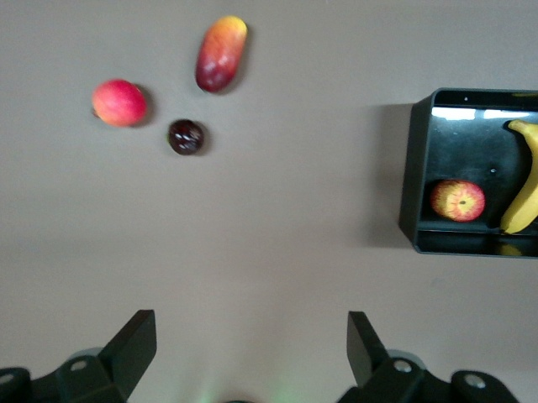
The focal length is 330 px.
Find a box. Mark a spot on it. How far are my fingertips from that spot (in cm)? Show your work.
Where the fingertips would meet: pixel (251, 328), depth: about 16.4 cm
Box: pixel (460, 138), depth: about 54.9 cm
Ahead = object depth - fingertip depth = 54.9 - 16.4 = 38.5 cm
Right of the fingertips: about 33.0 cm
Down from the fingertips: about -17.5 cm
Distance = sqrt(ahead^2 + right^2 + down^2) = sqrt(38.5^2 + 33.0^2 + (-17.5)^2) = 53.6 cm
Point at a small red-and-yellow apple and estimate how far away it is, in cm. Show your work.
Position in the image: (456, 199)
Opposite edges: (454, 220), (460, 180)
Size in pixels = sqrt((460 - 454)^2 + (220 - 180)^2) = 40 px
True size: about 6.4 cm
Distance from the camera = focal length * true size / size in pixels = 330 * 6.4 / 40 = 52.8 cm
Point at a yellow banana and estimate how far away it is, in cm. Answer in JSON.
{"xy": [522, 211], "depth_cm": 53.3}
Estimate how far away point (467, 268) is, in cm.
59.5
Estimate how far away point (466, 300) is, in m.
0.607
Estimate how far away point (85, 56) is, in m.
0.558
